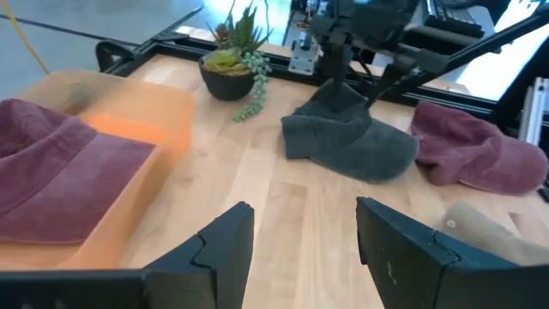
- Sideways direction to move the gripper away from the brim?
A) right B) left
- A) right
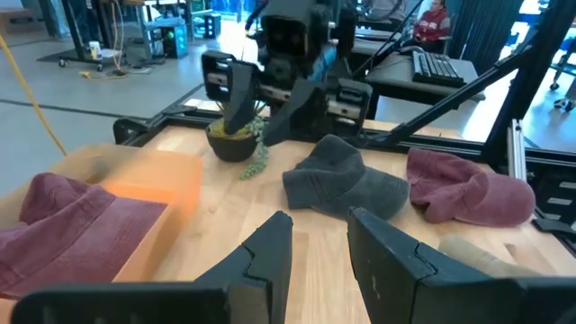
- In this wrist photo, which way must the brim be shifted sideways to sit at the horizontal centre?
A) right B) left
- B) left
